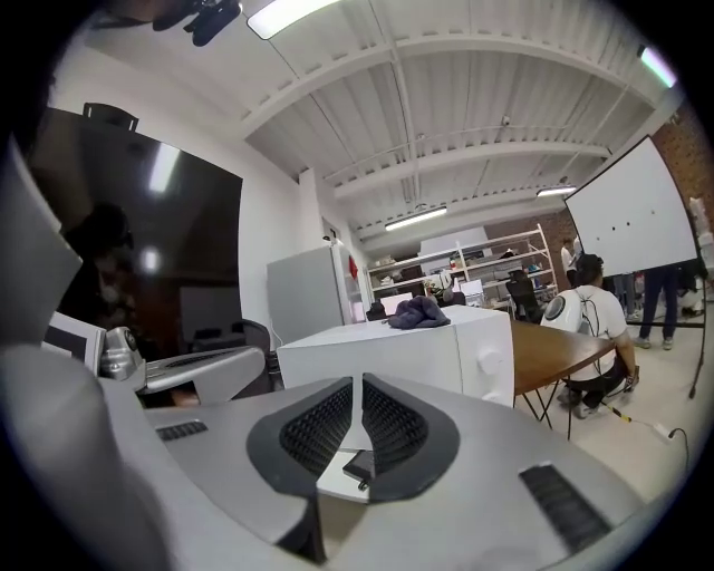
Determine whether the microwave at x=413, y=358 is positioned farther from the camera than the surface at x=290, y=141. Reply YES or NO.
NO.
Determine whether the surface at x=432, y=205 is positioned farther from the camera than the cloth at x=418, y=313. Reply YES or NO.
YES.
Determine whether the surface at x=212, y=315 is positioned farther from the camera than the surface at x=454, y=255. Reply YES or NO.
NO.
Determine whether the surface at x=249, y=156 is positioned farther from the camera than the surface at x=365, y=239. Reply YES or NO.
NO.
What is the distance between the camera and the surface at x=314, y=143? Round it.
1.5 m.
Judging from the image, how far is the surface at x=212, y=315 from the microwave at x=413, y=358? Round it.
0.6 m.
